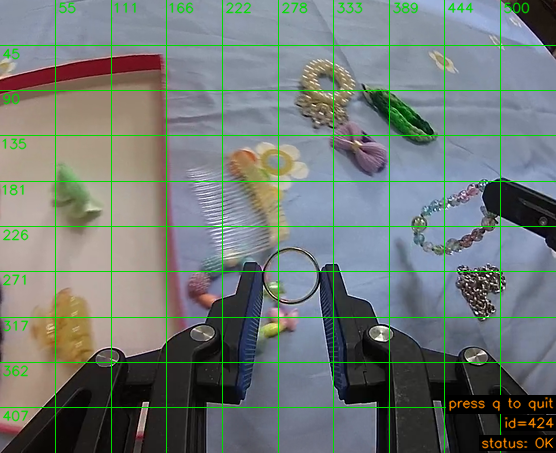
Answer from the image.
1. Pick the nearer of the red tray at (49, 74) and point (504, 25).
The red tray at (49, 74).
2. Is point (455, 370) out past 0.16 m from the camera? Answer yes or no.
No.
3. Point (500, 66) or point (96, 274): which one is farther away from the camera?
Point (500, 66).
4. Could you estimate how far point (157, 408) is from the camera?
0.058 m.
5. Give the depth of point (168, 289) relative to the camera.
0.184 m.
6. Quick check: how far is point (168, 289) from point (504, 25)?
0.976 m.
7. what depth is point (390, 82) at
0.323 m.
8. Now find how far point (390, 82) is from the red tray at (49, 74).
0.364 m.
